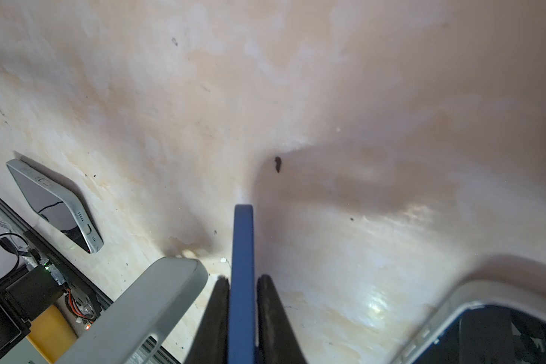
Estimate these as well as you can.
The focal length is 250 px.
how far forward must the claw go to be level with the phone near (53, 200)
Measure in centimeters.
14.3 cm.
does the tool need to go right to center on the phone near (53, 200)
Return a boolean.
False
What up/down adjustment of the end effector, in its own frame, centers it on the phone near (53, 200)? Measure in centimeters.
7.0 cm down.
